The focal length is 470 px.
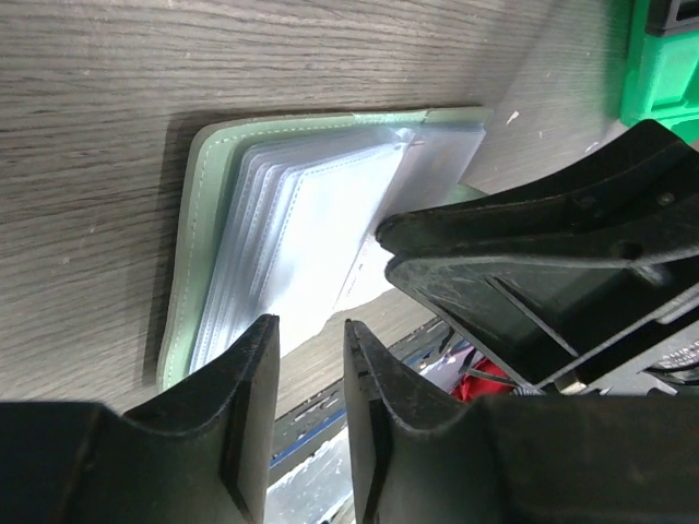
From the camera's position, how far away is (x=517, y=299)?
18.0 centimetres

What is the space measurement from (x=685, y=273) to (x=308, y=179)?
13.2 cm

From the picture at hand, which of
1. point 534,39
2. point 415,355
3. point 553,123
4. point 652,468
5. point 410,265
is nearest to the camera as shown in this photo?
point 652,468

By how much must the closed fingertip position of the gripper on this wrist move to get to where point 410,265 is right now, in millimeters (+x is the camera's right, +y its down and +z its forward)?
(34, -17, 22)

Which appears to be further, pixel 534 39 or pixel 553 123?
pixel 553 123

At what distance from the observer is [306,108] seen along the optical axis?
132 millimetres

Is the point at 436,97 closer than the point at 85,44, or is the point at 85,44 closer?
the point at 85,44

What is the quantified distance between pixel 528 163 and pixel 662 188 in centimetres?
14.2

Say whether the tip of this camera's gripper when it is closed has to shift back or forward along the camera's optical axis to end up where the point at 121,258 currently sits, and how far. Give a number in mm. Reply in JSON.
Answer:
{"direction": "back", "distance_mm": 33}

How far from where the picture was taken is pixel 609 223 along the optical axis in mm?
196

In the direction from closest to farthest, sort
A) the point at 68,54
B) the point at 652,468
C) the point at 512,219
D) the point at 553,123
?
the point at 652,468, the point at 68,54, the point at 512,219, the point at 553,123

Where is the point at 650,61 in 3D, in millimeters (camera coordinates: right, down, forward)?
(160, -107, 261)

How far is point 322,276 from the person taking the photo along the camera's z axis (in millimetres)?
174

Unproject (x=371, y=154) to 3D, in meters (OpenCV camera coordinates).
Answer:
(0.007, -0.033, 0.148)

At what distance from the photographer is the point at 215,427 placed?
0.060 m

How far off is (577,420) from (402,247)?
0.523ft

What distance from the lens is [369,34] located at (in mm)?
132

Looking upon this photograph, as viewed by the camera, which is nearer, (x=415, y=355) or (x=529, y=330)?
(x=529, y=330)

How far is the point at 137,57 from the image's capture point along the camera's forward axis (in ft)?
0.286

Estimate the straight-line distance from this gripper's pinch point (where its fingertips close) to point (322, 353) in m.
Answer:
0.124

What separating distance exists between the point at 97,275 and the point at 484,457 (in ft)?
0.349

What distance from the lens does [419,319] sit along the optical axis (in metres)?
0.383

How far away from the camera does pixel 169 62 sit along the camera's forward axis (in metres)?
0.093

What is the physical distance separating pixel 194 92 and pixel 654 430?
100 mm

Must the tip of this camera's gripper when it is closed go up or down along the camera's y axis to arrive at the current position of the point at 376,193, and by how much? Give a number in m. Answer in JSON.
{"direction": "up", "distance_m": 0.042}

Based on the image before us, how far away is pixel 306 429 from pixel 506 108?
0.249 meters

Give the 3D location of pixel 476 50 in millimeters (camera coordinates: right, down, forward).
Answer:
(48, -80, 181)
